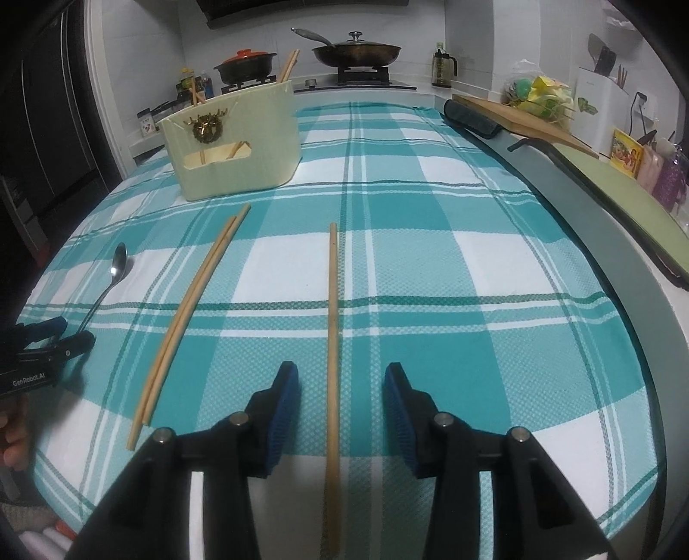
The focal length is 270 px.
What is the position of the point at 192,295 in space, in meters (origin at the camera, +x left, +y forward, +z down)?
(0.113, 0.182, -0.002)

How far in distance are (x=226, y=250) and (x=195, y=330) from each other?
0.085 metres

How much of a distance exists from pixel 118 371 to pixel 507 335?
0.916 feet

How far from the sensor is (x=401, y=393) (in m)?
0.098

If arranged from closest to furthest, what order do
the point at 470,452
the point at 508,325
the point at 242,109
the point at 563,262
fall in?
the point at 470,452 < the point at 508,325 < the point at 563,262 < the point at 242,109

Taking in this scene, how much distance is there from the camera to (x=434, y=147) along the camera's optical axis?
14.11 inches

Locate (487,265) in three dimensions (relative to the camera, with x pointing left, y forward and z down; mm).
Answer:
(-116, 186, -26)

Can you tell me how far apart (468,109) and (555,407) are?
53.0cm

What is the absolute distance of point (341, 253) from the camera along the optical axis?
0.205 m

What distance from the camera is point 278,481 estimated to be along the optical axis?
4.09 inches

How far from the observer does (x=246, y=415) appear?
7.9 centimetres

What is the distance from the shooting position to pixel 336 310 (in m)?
0.170

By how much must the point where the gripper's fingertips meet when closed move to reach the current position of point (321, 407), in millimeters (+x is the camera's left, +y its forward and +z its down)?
(11, 0, 21)

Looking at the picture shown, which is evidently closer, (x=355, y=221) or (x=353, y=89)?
(x=355, y=221)

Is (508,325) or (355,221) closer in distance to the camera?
(508,325)

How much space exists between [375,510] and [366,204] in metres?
0.246

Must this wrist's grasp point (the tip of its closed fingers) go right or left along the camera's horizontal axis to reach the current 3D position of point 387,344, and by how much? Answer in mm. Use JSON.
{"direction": "right", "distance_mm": 27}

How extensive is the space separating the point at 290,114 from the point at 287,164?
0.072 m

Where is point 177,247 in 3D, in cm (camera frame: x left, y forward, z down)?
(16.8, 23.3, -5.2)

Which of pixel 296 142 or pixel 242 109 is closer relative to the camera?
pixel 242 109

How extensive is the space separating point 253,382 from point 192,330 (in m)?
0.066

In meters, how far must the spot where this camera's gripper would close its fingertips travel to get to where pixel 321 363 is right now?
0.021

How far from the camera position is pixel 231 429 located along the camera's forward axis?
0.237 ft

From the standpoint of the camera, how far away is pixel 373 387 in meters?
0.135

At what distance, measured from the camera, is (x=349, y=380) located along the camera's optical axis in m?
0.139

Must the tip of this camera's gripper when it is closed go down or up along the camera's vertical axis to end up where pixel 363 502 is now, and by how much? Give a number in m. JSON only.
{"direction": "down", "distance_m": 0.058}

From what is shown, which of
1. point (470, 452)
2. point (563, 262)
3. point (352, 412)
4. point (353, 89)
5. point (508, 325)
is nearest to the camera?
point (470, 452)
